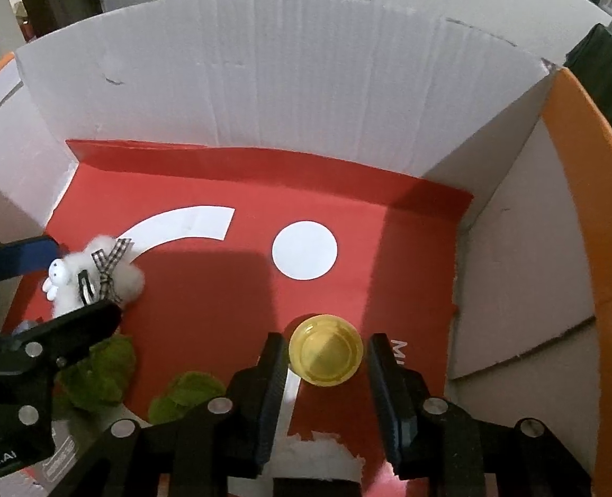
Q: depth from camera for the surface at <71, 412>
(in cm) Round it. Format: JSON
A: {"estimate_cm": 10}
Q: distance from camera to the surface at <229, 342>? (in cm) Round it. Format: JSON
A: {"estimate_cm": 14}
Q: Can you tell how far the surface at <442, 417> is from the camera? (in cm) Round it. Format: JSON
A: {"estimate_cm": 7}
Q: Which sits further from the lens, the surface at <104, 228> or the surface at <276, 133>? Format: JSON
A: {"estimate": "surface at <104, 228>"}
Q: Is the surface at <135, 74> or the surface at <545, 371> the nearer one? Format: JSON
A: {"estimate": "surface at <545, 371>"}
